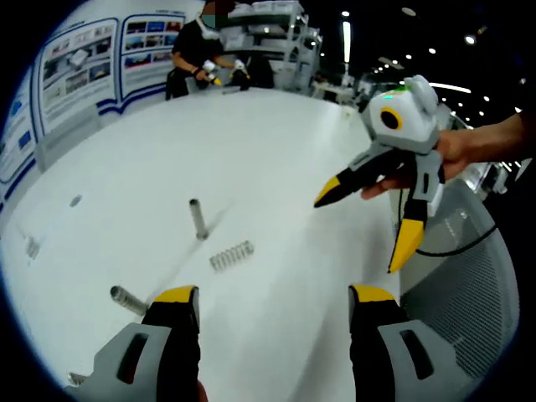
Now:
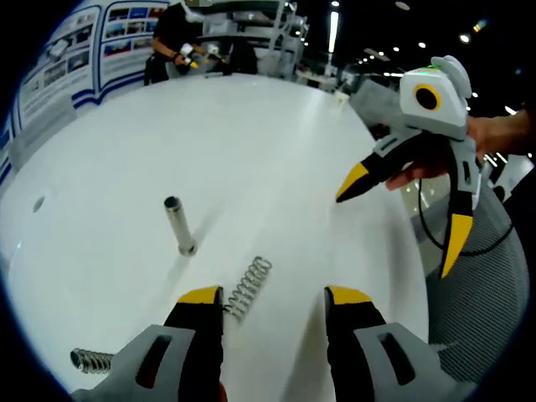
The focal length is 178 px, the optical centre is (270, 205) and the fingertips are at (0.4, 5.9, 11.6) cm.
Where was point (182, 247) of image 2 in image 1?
[198, 234]
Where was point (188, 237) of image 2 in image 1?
[203, 227]
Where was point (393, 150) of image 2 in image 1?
[363, 165]
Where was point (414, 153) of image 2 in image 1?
[384, 167]
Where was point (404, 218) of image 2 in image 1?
[387, 223]
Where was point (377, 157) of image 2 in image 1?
[349, 171]
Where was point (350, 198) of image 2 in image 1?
[325, 204]
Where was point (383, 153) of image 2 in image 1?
[354, 168]
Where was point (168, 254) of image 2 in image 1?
[186, 238]
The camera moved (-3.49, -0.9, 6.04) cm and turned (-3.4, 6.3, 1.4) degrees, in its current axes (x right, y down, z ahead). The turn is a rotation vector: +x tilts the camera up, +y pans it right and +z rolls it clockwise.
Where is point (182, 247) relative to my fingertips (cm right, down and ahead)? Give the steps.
Same point in image 1: (198, 234)
Lens distortion: too large to triangulate
Estimated depth ~ 12.6 cm
Right of the camera ~ -7.0 cm
Down from the camera ~ 3.4 cm
Offset = (right, down, depth) - fingertips = (-7.0, 3.4, 12.6) - (0.4, 5.9, 11.6) = (-7.4, -2.5, 1.0) cm
Is that point where the fingertips would close? no
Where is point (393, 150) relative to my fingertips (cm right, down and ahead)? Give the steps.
Same point in image 1: (363, 165)
Lens distortion: too large to triangulate
Estimated depth ~ 14.7 cm
Right of the camera ~ 12.7 cm
Down from the camera ~ -5.7 cm
Offset = (right, down, depth) - fingertips = (12.7, -5.7, 14.7) - (0.4, 5.9, 11.6) = (12.3, -11.6, 3.1) cm
Is that point where the fingertips would close? no
